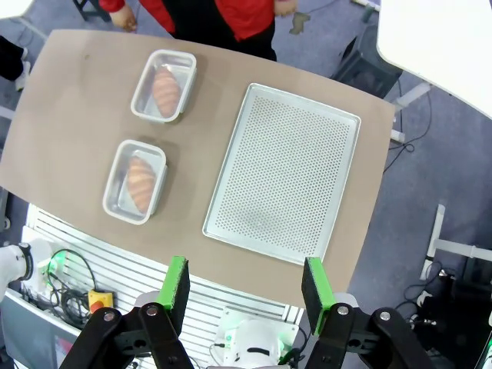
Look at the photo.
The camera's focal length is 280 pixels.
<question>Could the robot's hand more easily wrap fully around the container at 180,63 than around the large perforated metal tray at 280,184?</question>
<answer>yes</answer>
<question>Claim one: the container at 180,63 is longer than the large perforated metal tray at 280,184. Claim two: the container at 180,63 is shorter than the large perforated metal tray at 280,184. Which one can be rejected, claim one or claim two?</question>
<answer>claim one</answer>
